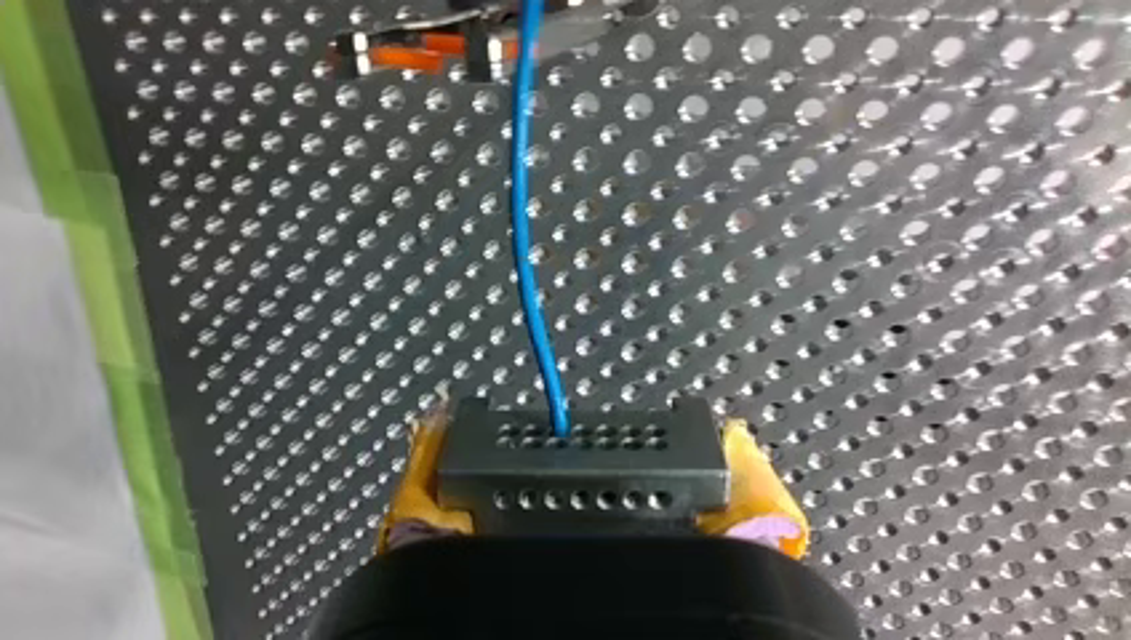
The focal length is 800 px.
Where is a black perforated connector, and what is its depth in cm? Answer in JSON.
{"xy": [582, 444], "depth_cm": 11.7}
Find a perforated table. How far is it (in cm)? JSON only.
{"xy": [865, 268], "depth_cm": 29.4}
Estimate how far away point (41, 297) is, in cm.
43.5
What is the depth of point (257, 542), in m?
0.470
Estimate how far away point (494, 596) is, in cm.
7.6
